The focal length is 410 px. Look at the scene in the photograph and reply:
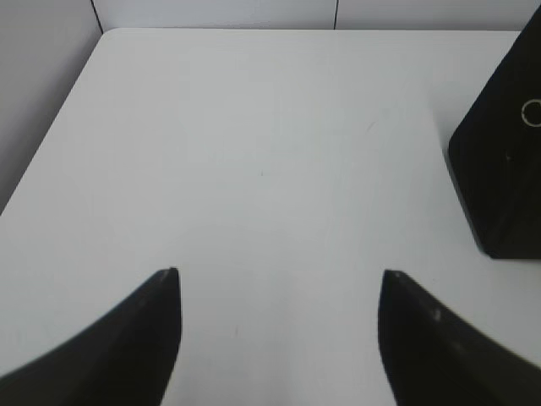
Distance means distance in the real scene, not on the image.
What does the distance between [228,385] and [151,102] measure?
310 millimetres

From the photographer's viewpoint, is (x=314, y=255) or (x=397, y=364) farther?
(x=314, y=255)

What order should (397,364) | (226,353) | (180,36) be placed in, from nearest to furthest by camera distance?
(397,364)
(226,353)
(180,36)

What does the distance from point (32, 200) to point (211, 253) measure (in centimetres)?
16.9

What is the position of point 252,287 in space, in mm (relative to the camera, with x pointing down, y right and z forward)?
(72, -14, 307)

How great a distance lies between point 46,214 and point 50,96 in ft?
0.65

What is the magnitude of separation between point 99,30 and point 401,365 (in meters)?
0.62

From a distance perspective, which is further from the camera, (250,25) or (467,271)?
(250,25)

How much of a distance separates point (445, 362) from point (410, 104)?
0.41m

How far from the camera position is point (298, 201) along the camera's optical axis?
36.0cm

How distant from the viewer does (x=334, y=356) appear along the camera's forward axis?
27.5 cm

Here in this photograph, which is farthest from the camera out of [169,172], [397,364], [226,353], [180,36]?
[180,36]

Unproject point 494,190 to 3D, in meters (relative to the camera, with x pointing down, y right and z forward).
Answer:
(0.001, 0.174, 0.327)

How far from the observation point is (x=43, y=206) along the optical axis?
0.36 metres

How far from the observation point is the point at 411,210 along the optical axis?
353 millimetres

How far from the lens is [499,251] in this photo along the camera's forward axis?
1.066 ft

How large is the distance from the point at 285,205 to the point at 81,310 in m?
0.17

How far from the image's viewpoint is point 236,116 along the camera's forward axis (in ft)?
1.44

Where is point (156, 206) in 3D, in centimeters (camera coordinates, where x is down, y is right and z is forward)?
(1.5, -9.7, 35.6)

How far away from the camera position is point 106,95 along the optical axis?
470mm

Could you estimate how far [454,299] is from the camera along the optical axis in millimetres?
306

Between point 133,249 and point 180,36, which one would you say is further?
point 180,36

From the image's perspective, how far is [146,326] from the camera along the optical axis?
9.2 cm
